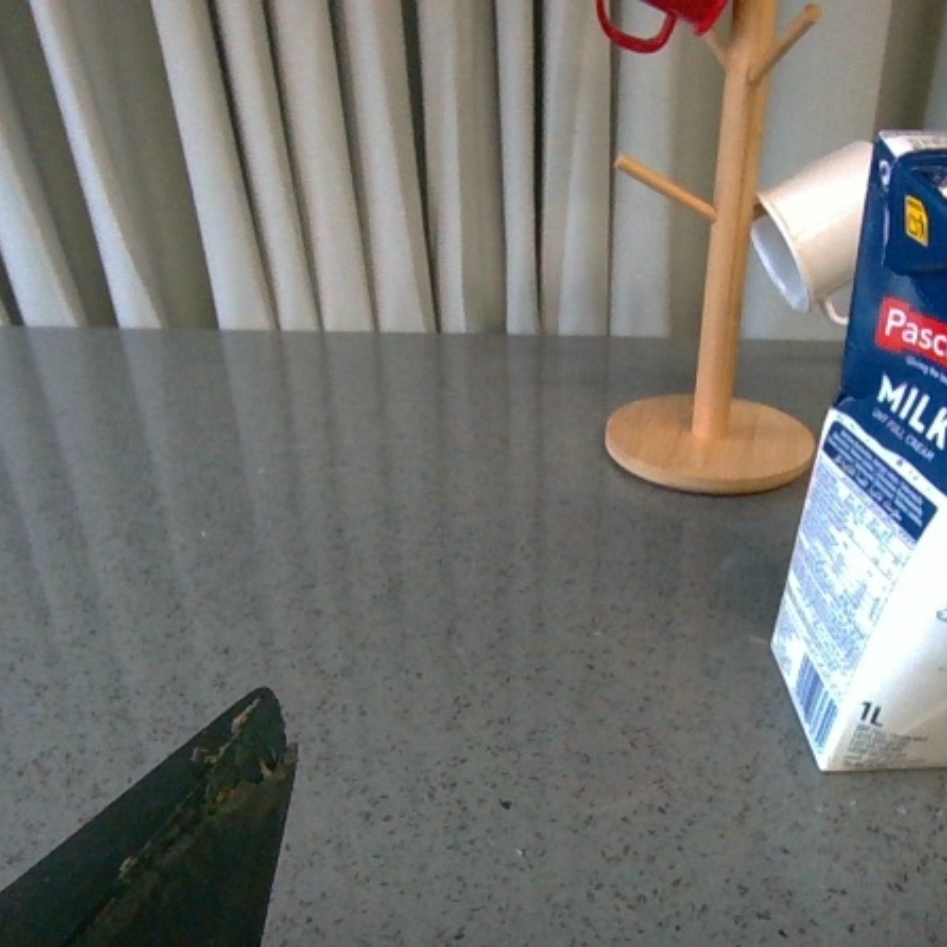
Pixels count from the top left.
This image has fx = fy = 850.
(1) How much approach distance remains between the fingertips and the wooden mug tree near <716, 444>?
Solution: 0.390 m
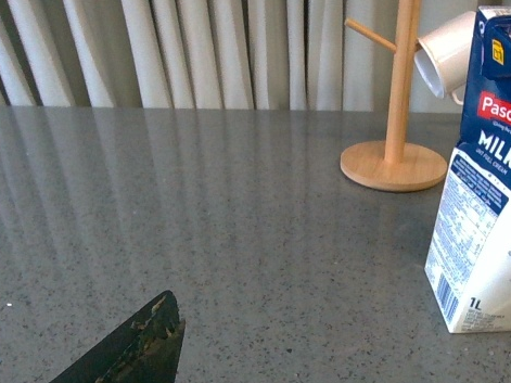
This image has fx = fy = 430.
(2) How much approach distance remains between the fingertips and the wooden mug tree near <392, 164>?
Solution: 0.396 m
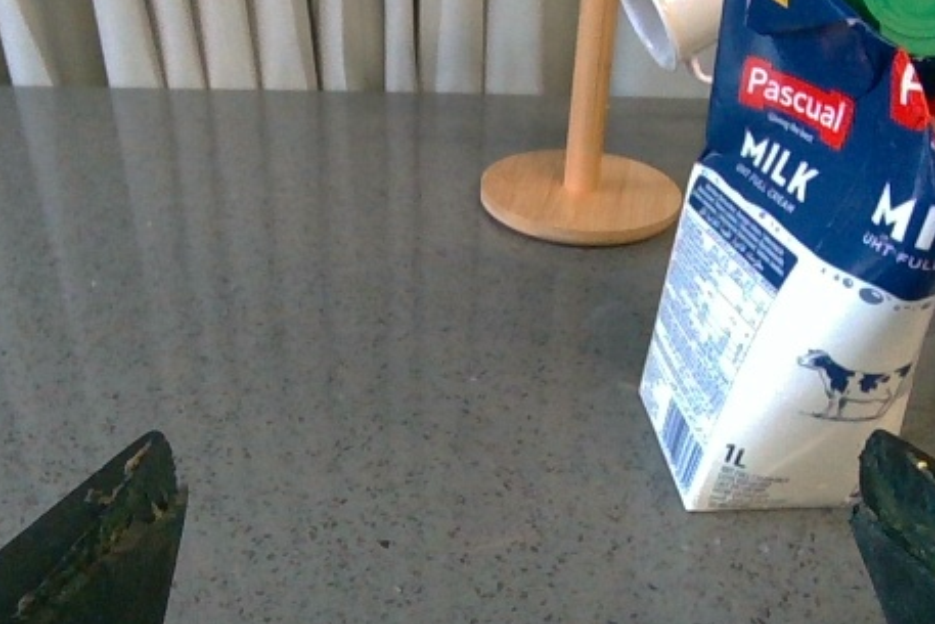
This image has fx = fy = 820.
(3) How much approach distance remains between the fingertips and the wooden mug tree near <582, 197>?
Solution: 0.392 m
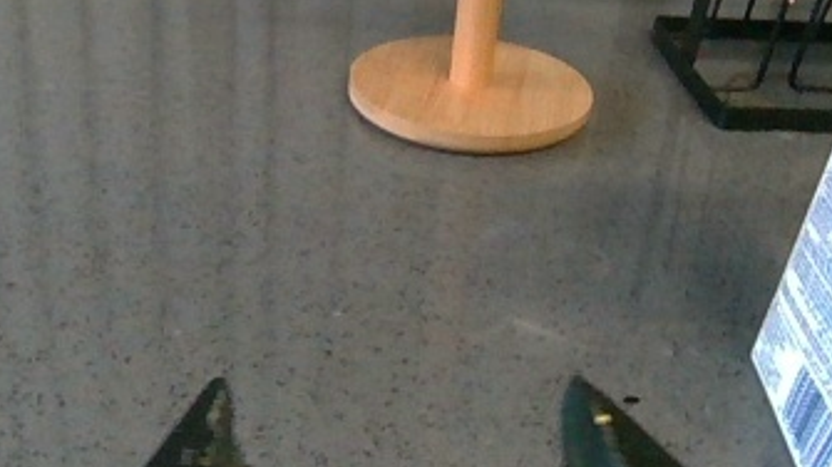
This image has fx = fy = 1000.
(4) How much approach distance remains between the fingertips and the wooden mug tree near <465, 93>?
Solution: 0.393 m
